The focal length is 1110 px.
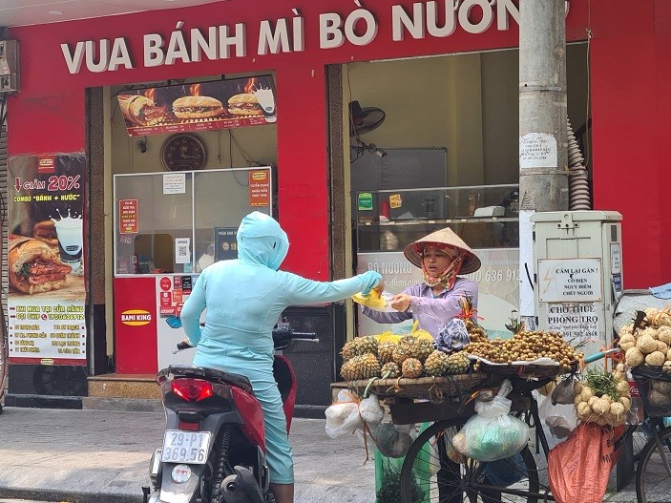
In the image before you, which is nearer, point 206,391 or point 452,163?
point 206,391

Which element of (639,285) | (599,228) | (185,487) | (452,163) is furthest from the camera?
(452,163)

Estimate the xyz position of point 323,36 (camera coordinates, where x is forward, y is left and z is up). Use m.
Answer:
(9.60, 0.11, 1.86)

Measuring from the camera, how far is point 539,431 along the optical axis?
5.63m

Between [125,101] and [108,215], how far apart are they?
1.13 meters

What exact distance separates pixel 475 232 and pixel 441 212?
0.37 meters

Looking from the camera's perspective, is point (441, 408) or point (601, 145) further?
point (601, 145)

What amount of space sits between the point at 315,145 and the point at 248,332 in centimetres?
430

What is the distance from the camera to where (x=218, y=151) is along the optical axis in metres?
11.2

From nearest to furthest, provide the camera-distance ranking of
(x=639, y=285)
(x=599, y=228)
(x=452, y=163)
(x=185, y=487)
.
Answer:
(x=185, y=487), (x=599, y=228), (x=639, y=285), (x=452, y=163)

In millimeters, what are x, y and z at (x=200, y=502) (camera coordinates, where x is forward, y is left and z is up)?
(5174, 629, -1173)

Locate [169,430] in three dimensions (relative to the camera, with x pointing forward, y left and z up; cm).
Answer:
(532, 80, -86)

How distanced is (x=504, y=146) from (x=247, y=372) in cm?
558

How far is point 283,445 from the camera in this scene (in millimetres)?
5822

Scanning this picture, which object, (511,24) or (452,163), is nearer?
(511,24)

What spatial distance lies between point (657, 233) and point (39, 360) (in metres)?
6.06

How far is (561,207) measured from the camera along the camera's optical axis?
6.60 m

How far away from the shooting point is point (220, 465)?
17.5 ft

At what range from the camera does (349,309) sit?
32.0 feet

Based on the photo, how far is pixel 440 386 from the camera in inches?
206

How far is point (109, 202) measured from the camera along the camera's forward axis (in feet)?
36.1

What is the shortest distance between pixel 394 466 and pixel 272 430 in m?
0.70

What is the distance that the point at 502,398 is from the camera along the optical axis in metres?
5.31
